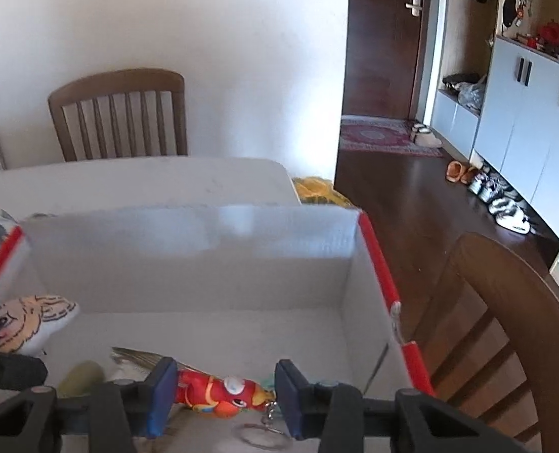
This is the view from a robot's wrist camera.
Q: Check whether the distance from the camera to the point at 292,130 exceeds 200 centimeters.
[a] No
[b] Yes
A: [a]
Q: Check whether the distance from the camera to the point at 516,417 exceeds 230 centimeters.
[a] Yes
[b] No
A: [b]
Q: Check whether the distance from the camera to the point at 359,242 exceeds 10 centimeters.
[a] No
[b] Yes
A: [b]
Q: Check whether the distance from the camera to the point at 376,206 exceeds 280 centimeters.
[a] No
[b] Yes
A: [a]
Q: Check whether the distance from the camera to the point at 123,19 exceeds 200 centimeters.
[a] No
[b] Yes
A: [a]
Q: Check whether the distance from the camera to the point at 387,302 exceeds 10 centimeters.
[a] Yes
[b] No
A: [a]
